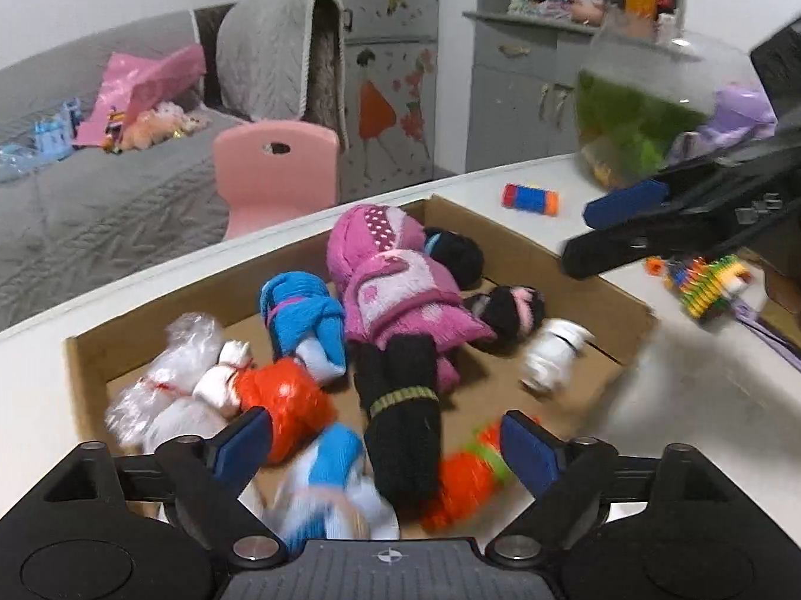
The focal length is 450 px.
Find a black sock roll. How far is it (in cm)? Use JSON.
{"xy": [406, 417], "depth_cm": 19.4}
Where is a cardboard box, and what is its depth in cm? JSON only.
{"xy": [86, 381], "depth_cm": 21.7}
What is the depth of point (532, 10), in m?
1.054
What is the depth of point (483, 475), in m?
0.183
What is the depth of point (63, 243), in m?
0.770
